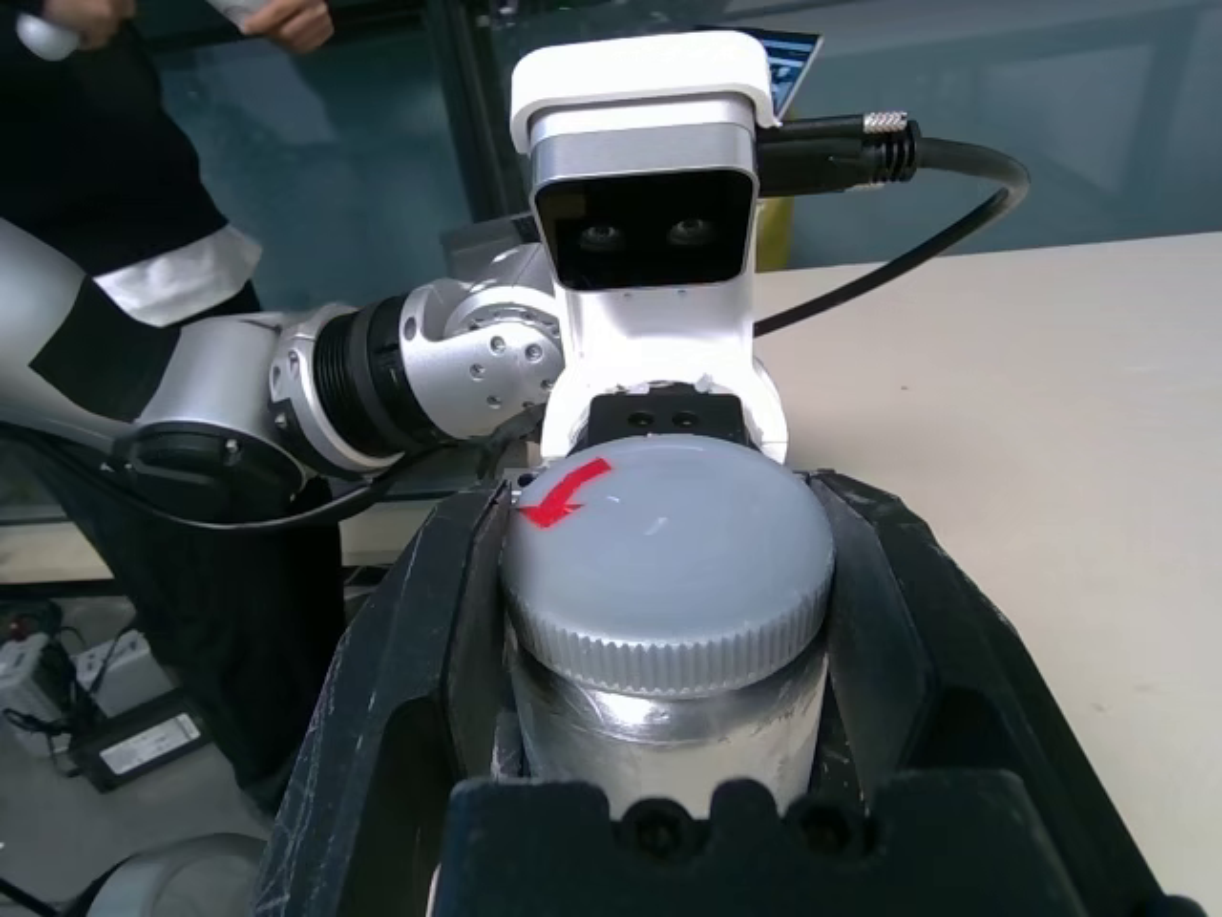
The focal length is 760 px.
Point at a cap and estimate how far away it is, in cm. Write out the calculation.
Position in the image: (669, 545)
Opposite edges: (505, 548), (830, 584)
Apparent span = √((830 - 505)² + (584 - 548)²) = 327 px
Real span ≈ 4.9 cm
Depth = focal length · real span / apparent span = 760 · 4.9 / 327 = 11.4 cm
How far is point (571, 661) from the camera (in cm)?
10.6
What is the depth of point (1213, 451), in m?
0.380
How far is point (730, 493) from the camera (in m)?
0.123
